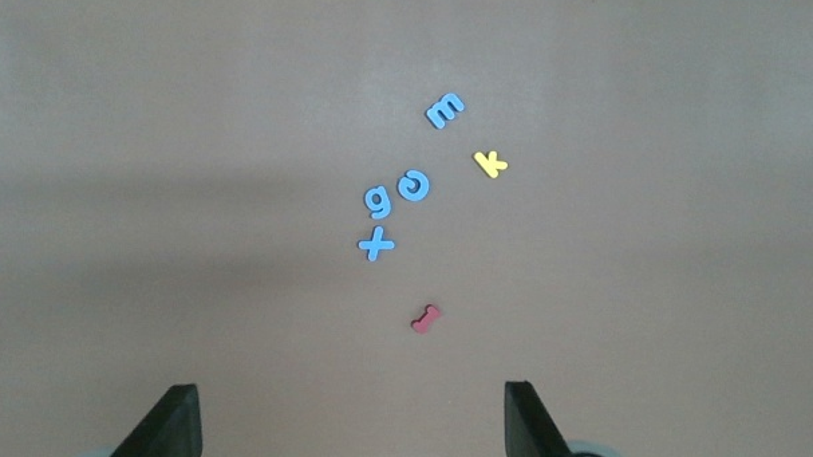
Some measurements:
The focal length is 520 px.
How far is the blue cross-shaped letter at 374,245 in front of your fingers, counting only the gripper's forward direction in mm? 386 mm ahead.
